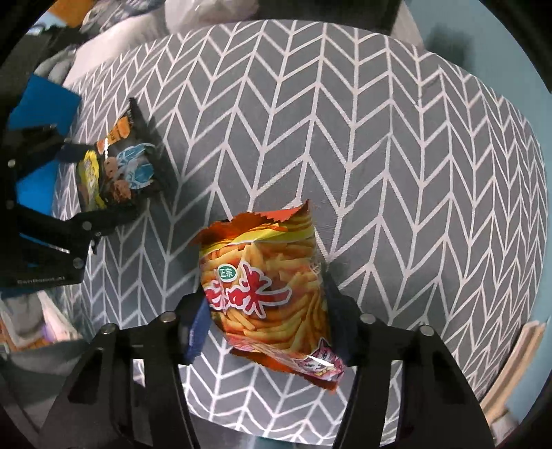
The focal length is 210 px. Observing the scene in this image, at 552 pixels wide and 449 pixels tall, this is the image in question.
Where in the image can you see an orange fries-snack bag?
(266, 287)

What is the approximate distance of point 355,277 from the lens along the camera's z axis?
0.111 meters

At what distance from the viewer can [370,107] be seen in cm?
10.6

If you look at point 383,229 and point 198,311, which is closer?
point 198,311

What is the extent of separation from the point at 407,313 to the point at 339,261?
59 millimetres

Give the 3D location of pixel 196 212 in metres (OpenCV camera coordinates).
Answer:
(-0.046, -0.007, 0.137)

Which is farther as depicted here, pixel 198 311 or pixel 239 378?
pixel 239 378

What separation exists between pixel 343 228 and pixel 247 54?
0.143 m

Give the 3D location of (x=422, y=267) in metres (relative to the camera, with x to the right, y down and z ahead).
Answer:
(0.094, 0.026, 0.101)

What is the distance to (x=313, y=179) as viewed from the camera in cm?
11.6

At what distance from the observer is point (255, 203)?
123 millimetres

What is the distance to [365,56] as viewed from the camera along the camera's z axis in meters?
0.103

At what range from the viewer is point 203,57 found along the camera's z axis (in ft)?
0.444

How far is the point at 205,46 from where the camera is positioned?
135 millimetres

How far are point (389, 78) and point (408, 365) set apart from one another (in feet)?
0.521

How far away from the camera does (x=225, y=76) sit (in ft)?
0.425

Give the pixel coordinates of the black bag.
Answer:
(114,172)

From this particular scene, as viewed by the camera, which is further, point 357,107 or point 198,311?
point 357,107

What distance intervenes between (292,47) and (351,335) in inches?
6.97
